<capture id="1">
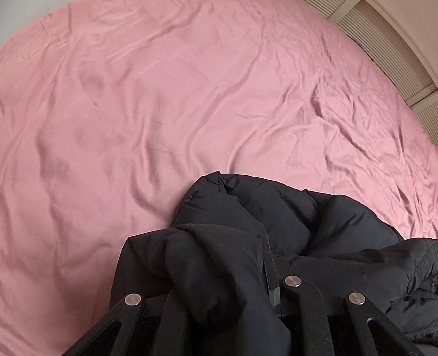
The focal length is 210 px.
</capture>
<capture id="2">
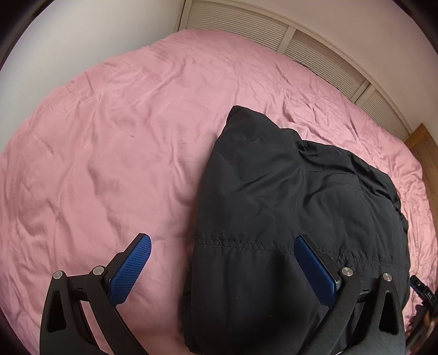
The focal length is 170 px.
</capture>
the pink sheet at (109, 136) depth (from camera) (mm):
179
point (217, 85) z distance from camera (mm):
313
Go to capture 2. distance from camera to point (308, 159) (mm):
230
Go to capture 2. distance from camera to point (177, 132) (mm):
216
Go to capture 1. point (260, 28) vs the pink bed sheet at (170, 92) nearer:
pink bed sheet at (170, 92)
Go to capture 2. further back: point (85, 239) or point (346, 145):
point (346, 145)
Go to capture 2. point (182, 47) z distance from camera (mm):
407
